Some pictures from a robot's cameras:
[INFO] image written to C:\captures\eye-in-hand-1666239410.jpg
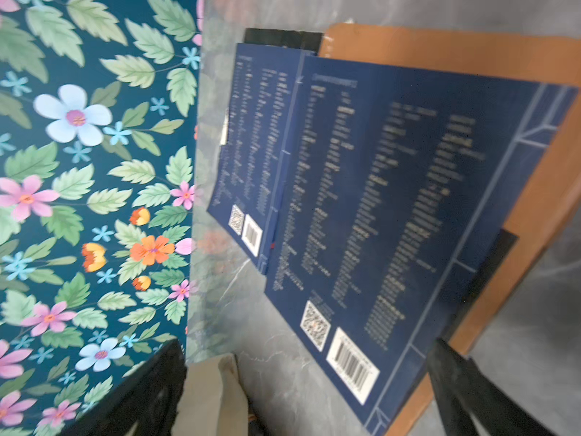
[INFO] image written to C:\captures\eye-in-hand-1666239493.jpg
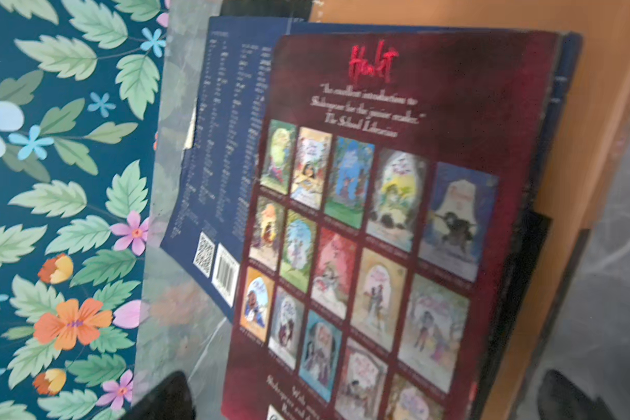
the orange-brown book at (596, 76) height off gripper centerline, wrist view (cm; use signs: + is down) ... -7
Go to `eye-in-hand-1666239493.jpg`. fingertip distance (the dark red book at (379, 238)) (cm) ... 5
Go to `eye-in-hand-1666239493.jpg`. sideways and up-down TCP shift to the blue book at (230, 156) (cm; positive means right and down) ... [-9, 0]
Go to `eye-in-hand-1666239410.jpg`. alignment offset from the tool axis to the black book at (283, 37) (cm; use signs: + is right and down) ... [-1, -12]
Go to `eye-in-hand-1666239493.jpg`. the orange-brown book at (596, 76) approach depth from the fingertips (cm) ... 4
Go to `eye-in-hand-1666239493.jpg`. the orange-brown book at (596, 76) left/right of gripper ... right
